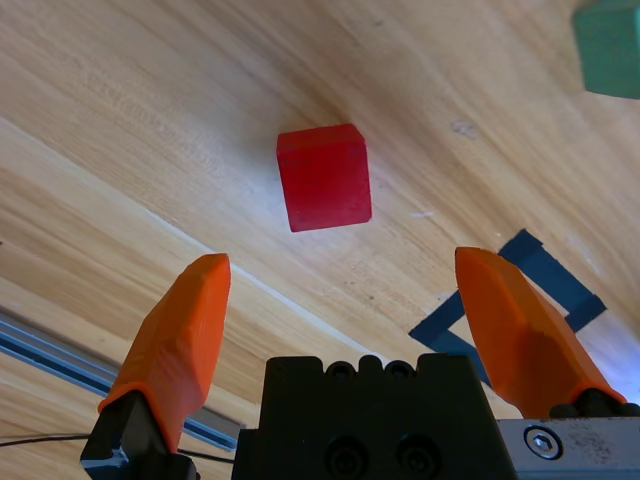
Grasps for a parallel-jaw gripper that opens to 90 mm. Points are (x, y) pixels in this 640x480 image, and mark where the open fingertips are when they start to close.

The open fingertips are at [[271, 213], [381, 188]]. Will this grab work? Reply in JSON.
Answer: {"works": true}

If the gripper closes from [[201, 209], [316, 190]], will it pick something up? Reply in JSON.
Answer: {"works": false, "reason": "finger_hits_object"}

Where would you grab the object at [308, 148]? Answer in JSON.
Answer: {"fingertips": [[262, 179], [380, 162]]}

